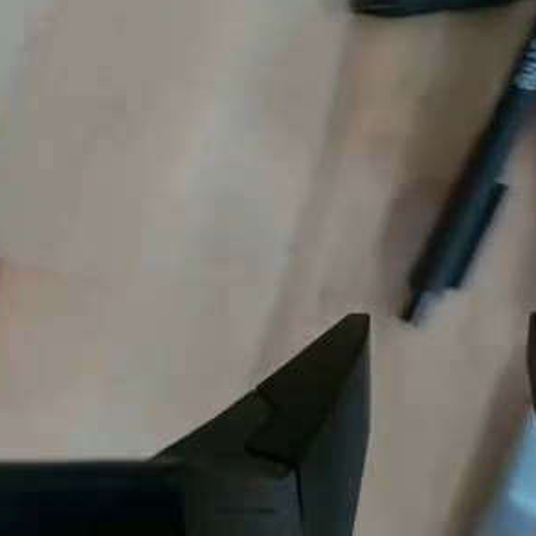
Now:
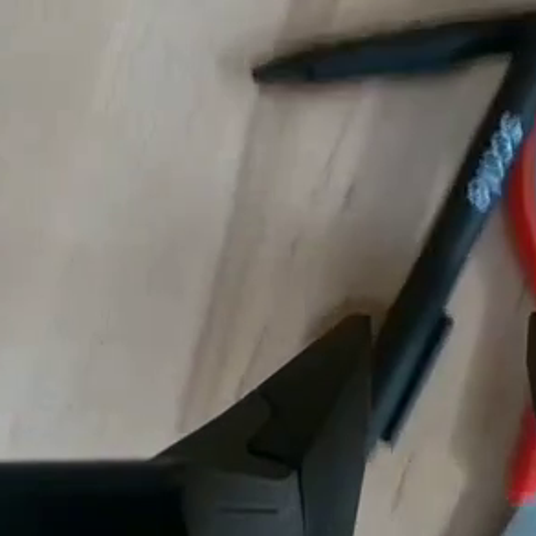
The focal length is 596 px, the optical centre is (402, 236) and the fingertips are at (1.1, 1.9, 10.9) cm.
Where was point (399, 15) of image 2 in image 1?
out of view
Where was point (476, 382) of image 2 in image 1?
[532, 236]
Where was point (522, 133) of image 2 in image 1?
out of view
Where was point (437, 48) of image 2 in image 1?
out of view
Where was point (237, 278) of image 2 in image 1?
[333, 166]
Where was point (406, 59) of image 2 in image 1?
out of view
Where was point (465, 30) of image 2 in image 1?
out of view
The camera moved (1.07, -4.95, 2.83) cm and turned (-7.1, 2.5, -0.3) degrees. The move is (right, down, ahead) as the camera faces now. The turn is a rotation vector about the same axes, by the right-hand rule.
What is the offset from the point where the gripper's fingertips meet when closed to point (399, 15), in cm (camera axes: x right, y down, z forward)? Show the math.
Match in image 1: out of view, so can't triangulate
Estimated depth ≈ 13.2 cm
Right of the camera = (x - centre x) * depth / focal length = (399 - 402) * 13.2 / 596 = -0.1 cm
Down from the camera = (y - centre y) * depth / focal length = (15 - 236) * 13.2 / 596 = -4.9 cm
Offset = (right, down, depth) - fingertips = (-0.1, -4.9, 13.2) - (1.1, 1.9, 10.9) = (-1.2, -6.8, 2.3) cm
Would the fingertips close on that exact spot? no
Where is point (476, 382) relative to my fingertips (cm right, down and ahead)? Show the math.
Match in image 1: (532, 236)
Lens distortion: small
With the camera's turn undone = (532, 236) rotated by (7.1, -2.5, 0.3) degrees = (506, 163)
Parallax in y = 163 - 382 = -219 px
Pixels from centre = 163 - 236 = -73 px
Depth = (focal length * move down - pixels from centre * move ahead) / parallax = (596 * (-4.95) - (-73) * 2.83) / (-219) = (-2950.2 - (-206.59)) / (-219) = -2743.61 / (-219) = 12.5 cm
Right of the camera = (x - centre x) * depth / focal length = (476 - 402) * 12.5 / 596 = 1.6 cm
Down from the camera = (y - centre y) * depth / focal length = (382 - 236) * 12.5 / 596 = 3.1 cm
Offset = (right, down, depth) - fingertips = (1.6, 3.1, 12.5) - (1.1, 1.9, 10.9) = (0.5, 1.2, 1.6) cm
Would the fingertips close on that exact spot? maybe
